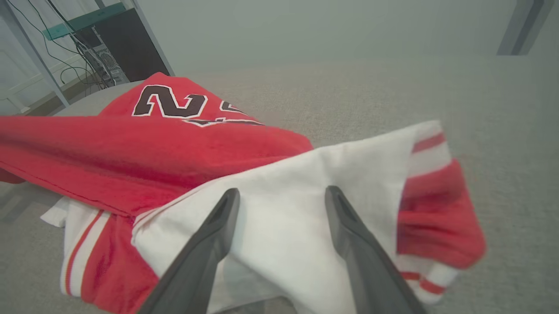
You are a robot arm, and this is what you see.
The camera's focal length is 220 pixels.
Operator: Could you check if pixel <212, 162> is closer to the camera than 8 centimetres? (yes/no)
Robot: No.
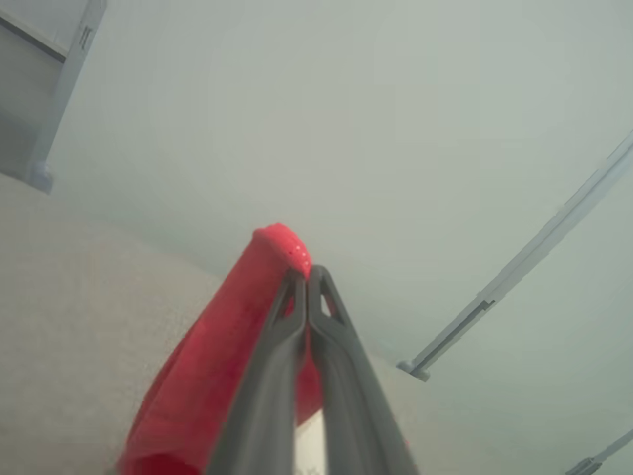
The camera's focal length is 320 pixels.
Operator: Could you check if pixel <124, 63> is closer to the camera than 110 centimetres? (yes/no)
Robot: Yes.
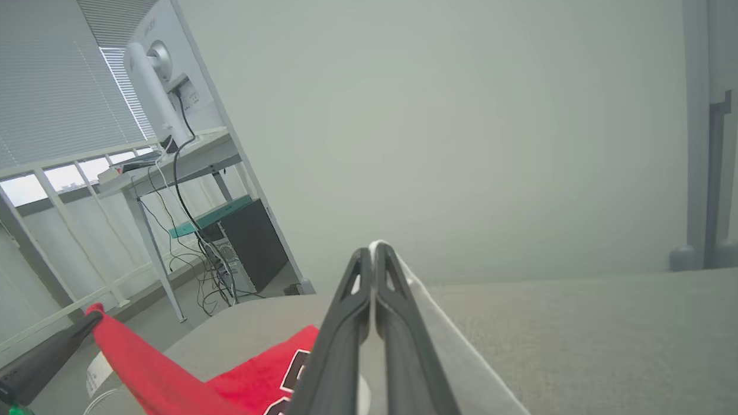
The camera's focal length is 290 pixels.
Operator: Could you check if pixel <362, 49> is closer to the camera than 100 centimetres? (yes/no)
Robot: Yes.
